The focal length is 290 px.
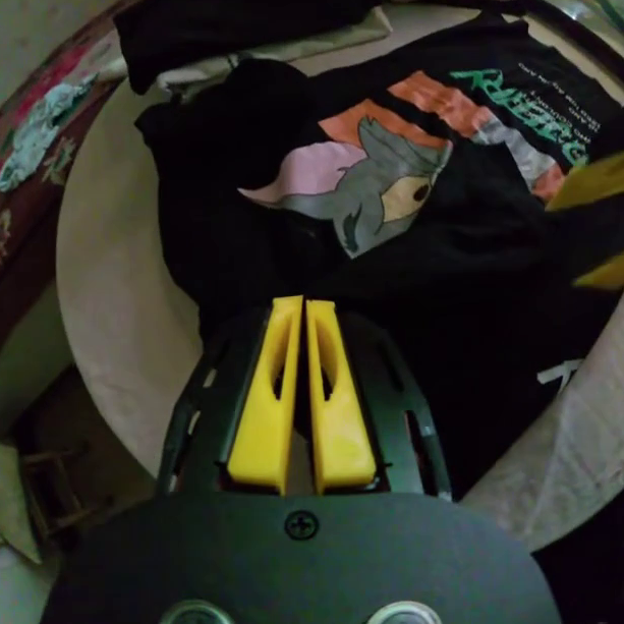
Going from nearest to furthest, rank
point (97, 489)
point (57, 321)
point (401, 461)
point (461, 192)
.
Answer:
point (401, 461), point (461, 192), point (57, 321), point (97, 489)

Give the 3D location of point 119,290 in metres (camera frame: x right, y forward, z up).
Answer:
(-0.181, 0.233, 0.019)

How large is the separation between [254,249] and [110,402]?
187mm

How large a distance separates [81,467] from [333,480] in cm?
151.8

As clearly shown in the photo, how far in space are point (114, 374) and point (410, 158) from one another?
321 mm

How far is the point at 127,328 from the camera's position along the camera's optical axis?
0.734 ft

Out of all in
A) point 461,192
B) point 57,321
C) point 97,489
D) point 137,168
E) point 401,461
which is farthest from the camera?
point 97,489

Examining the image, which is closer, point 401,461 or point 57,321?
point 401,461

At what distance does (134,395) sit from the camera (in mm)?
210

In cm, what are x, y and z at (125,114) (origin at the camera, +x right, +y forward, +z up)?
(-26.7, 30.0, 28.3)

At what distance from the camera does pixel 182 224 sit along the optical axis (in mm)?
219

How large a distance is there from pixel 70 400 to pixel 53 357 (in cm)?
40.5

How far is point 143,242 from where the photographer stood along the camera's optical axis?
240 millimetres

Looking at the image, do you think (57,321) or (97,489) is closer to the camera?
(57,321)

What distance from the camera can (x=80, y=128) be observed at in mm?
401

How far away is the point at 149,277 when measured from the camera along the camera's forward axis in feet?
0.757

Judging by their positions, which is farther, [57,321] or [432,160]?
[57,321]

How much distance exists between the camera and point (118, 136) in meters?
0.288

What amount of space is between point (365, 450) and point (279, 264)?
0.163 metres

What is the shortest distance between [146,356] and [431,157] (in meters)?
0.296

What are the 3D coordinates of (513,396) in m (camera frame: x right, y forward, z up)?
(0.138, 0.164, -0.058)

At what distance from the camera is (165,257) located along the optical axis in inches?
8.62

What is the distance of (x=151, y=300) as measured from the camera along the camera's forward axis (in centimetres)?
22.6
